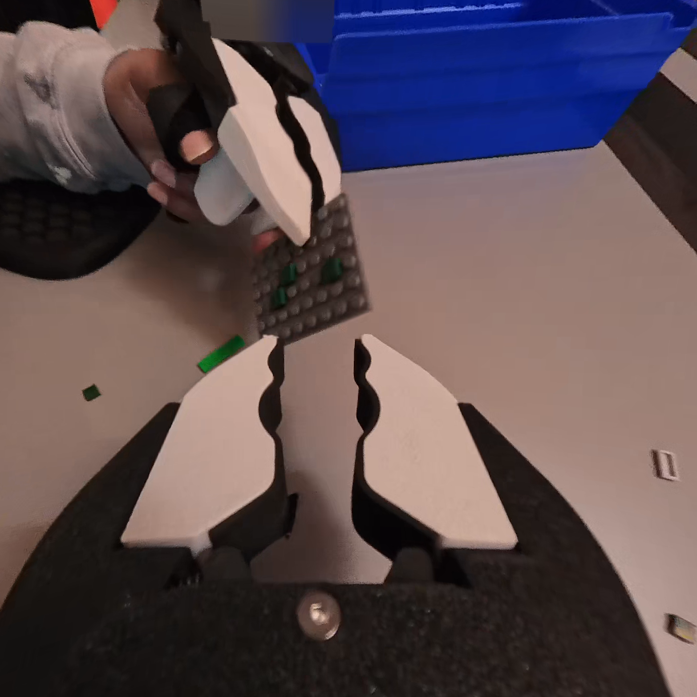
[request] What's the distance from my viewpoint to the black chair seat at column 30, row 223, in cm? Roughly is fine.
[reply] Around 25 centimeters.
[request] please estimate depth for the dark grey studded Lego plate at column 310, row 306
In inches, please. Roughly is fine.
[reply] I'd estimate 6 inches.
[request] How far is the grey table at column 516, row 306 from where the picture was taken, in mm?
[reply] It's 265 millimeters away.
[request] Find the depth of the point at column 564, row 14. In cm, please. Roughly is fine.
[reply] I'd estimate 40 centimeters.
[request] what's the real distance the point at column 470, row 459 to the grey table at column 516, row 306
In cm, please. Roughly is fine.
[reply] It comes to 21 centimeters.
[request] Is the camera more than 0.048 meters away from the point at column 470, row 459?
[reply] Yes.
